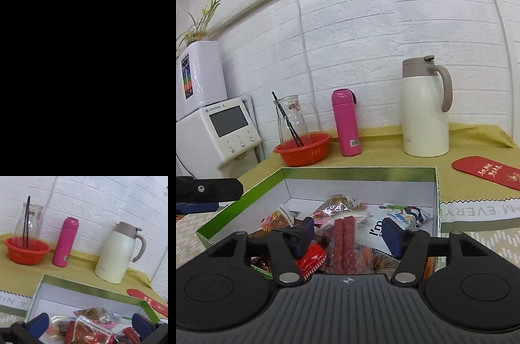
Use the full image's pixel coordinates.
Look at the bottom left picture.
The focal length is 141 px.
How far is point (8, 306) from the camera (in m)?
0.254
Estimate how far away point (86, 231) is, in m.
0.599
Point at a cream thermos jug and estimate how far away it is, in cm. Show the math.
Position in the image: (119, 253)
Endpoints: (105, 244), (135, 261)
Span in pixels = sqrt((135 - 105)^2 + (261 - 244)^2) = 34 px
Real span: about 14.6 cm
Distance = focal length * real span / span in pixels = 141 * 14.6 / 34 = 60.5 cm
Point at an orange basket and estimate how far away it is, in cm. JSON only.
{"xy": [27, 252], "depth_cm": 40.5}
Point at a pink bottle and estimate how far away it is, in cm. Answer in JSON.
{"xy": [65, 241], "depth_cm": 51.7}
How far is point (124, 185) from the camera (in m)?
0.525
